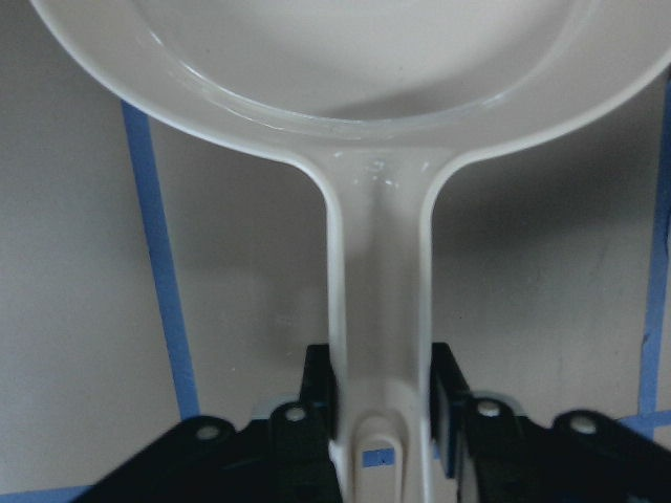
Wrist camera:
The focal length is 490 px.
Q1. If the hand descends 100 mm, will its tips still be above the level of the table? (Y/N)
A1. N

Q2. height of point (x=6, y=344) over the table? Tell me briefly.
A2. Its height is 0 mm.

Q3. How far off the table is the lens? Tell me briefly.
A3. It's 223 mm up.

